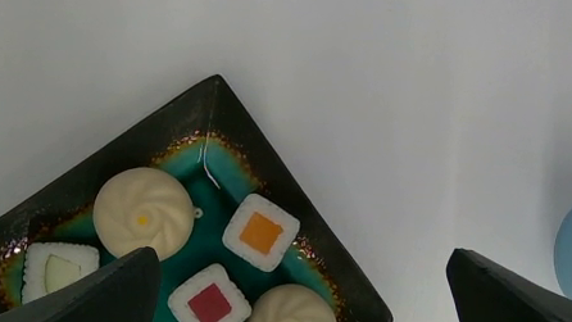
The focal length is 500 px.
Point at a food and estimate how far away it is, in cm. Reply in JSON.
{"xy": [145, 209], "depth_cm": 28.9}
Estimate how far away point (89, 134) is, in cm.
32.9
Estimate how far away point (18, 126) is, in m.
0.320
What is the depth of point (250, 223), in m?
0.313
